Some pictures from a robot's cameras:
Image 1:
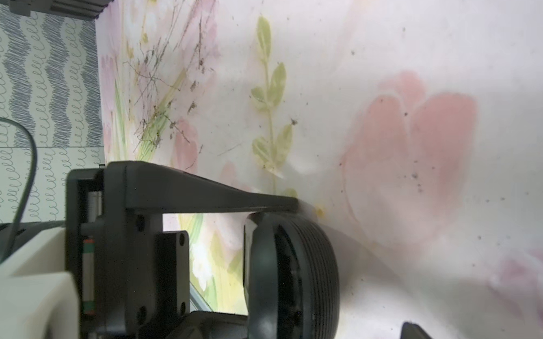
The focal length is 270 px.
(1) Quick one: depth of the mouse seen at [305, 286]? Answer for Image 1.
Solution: 9.8 cm
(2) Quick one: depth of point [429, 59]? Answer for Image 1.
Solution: 9.7 cm
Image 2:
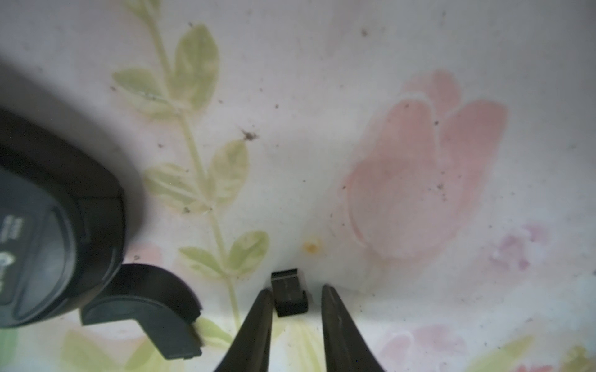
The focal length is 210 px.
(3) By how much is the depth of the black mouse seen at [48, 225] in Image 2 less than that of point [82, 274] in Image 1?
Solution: 6.6 cm
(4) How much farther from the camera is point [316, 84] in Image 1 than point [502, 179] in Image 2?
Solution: 6.2 cm
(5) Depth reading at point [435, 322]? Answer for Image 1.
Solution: 9.8 cm
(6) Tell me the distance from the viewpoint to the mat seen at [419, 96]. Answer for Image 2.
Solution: 7.0 cm
